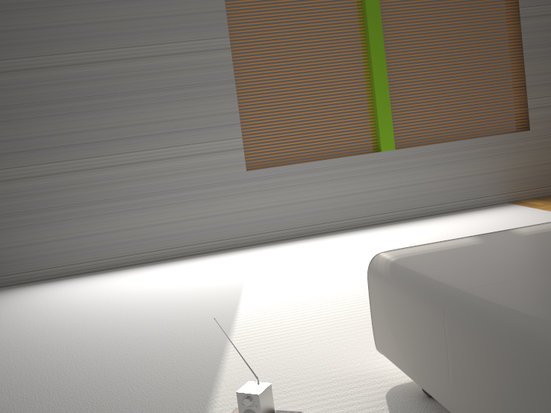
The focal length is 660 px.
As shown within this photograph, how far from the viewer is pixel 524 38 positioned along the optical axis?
6246mm

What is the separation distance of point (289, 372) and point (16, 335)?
1944 mm

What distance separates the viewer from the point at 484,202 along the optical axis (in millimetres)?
6337

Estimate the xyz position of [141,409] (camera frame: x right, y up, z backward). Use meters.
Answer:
(-0.56, -0.84, -2.78)

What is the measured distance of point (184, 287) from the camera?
4.71 metres

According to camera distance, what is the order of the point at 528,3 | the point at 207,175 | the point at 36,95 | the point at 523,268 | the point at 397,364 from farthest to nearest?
the point at 528,3
the point at 207,175
the point at 36,95
the point at 397,364
the point at 523,268

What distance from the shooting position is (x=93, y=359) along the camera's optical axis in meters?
3.45

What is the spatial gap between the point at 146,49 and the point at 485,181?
337 cm

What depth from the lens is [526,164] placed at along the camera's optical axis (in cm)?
640

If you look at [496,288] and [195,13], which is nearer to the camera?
[496,288]

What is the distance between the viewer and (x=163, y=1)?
544 centimetres

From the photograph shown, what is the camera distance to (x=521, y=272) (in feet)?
7.39

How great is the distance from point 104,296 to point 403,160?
2.96m

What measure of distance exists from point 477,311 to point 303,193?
13.0 ft

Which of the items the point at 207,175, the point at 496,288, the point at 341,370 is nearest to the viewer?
the point at 496,288

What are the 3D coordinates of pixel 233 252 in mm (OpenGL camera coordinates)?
(-364, -390, -5698)

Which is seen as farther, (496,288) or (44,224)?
(44,224)

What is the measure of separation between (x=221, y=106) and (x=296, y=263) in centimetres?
157

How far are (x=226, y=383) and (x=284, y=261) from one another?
221 centimetres

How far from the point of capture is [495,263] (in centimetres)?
240

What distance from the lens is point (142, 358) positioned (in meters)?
3.38

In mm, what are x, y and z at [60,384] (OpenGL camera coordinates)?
(-1025, -843, -3165)

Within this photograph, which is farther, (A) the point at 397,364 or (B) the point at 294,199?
(B) the point at 294,199
